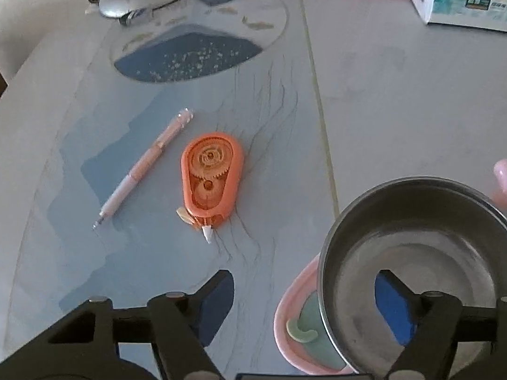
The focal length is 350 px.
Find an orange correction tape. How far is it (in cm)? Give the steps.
Pixel: (210, 176)
Endpoints: (181, 180), (238, 190)
Apparent span = sqrt((238 - 181)^2 + (190 - 180)^2) = 58 px
Actual span ≈ 4.7 cm
Distance from the camera = focal length * actual span / apparent span = 350 * 4.7 / 58 = 28.4 cm
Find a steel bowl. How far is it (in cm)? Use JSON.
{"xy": [427, 270], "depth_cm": 19.6}
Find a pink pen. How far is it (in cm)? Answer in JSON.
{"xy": [145, 167], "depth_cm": 28.8}
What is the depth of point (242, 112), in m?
0.330
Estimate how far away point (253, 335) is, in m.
0.222
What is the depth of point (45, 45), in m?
0.440
